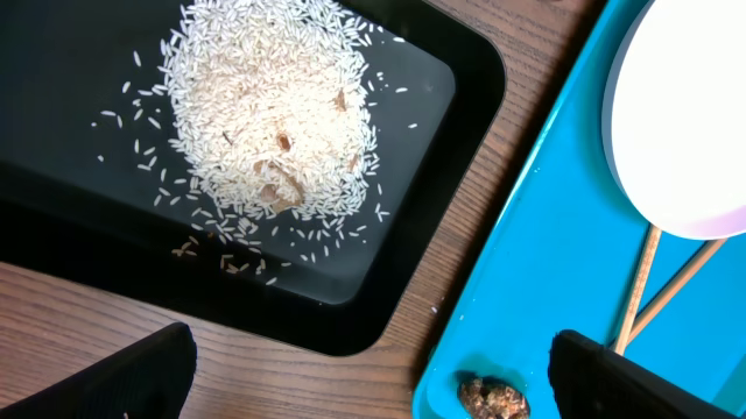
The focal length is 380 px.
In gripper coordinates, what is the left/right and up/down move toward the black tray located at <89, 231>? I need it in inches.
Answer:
left 6.2 inches and down 1.1 inches
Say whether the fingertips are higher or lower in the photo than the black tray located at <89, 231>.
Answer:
lower
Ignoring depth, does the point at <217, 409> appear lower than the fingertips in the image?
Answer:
yes
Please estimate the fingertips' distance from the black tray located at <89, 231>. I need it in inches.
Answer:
7.6 inches
